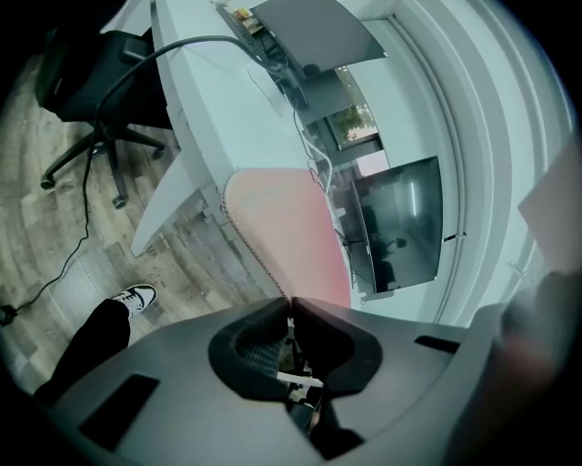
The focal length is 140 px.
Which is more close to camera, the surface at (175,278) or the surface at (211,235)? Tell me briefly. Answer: the surface at (175,278)
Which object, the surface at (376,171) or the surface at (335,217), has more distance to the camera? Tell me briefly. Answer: The surface at (376,171) lies farther out.
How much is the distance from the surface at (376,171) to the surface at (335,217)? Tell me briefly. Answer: Somewhere around 0.504 m.
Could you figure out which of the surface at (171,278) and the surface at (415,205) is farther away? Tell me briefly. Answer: The more distant is the surface at (171,278).
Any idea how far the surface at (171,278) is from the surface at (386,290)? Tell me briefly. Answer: Approximately 1.158 m.
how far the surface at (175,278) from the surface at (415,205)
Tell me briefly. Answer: Somewhere around 1.160 m.
